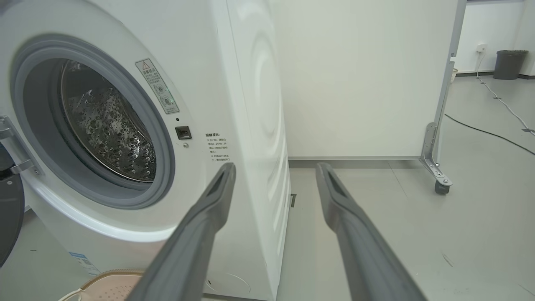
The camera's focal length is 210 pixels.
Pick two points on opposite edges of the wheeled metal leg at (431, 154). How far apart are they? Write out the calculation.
Real size ~ 25.9 cm
Edges: (425, 131), (441, 193)
Apparent size = sqrt((441 - 425)**2 + (193 - 131)**2) = 64 px
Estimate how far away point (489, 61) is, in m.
2.281
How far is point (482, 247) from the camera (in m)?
0.566
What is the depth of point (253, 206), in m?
0.353
